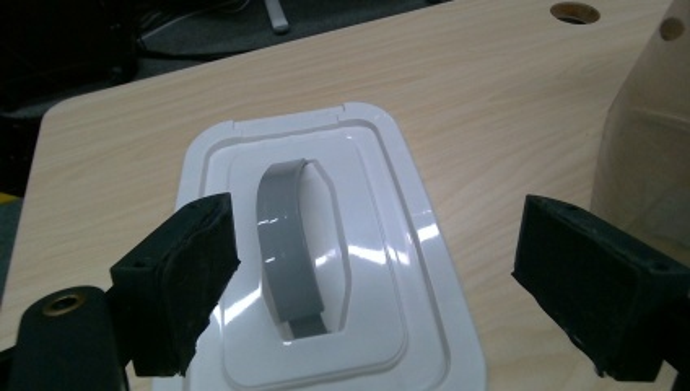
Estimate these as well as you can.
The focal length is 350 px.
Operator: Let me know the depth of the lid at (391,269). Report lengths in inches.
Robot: 8 in
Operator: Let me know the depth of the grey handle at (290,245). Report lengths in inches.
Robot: 7 in
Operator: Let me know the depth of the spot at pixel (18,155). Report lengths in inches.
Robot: 47 in
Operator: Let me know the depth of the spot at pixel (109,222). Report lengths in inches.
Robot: 10 in
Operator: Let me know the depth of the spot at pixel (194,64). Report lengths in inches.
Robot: 58 in
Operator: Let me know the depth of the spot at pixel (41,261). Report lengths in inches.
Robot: 9 in
